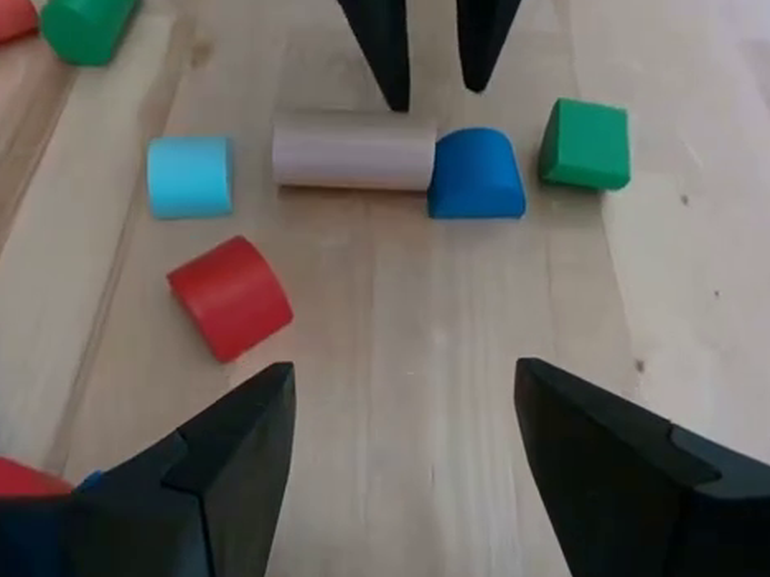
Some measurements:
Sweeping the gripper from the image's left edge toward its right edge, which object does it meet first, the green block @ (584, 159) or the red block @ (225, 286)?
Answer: the red block
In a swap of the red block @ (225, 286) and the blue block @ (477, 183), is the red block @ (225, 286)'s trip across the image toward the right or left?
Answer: right
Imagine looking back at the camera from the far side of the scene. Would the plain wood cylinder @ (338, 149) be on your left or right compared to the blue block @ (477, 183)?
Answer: right
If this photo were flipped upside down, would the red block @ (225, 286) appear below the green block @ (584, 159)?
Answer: no
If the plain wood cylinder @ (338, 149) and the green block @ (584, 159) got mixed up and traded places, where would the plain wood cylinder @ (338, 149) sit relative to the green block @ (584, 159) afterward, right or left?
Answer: right
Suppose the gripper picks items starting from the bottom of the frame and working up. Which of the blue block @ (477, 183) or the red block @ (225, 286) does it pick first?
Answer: the red block
